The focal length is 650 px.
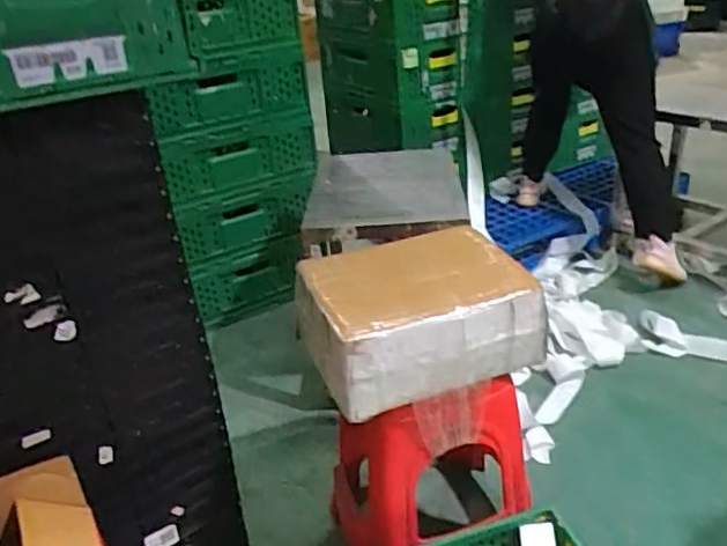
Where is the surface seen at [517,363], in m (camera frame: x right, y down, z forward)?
(0.257, 0.152, 1.084)

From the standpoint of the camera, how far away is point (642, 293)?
7.229ft

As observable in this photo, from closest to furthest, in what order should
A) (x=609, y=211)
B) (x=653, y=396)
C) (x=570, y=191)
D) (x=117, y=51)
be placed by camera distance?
(x=117, y=51) < (x=653, y=396) < (x=609, y=211) < (x=570, y=191)

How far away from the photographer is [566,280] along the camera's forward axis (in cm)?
231.3

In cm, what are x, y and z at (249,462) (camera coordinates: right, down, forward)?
(-28.4, 47.0, 161.0)

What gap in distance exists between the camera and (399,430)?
1.108 meters

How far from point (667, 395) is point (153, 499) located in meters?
1.328

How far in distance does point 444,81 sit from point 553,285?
0.828 metres

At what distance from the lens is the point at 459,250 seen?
3.892 ft

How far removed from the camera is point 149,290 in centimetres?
107.0

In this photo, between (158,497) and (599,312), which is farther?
(599,312)

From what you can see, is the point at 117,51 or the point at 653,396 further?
the point at 653,396

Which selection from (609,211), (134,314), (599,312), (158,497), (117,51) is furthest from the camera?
(609,211)

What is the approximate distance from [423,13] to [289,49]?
0.652 m

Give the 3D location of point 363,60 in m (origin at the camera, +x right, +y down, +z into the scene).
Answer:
(0.000, -0.816, 2.492)

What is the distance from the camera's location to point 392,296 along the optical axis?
3.741 ft

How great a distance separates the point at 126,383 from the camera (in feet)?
3.515

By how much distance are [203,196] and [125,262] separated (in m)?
1.117

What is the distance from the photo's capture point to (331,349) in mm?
1034

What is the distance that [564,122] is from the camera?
8.110 ft

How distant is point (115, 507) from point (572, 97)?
2027 millimetres

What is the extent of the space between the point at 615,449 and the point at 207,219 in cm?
140.7

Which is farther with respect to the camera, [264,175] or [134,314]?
[264,175]
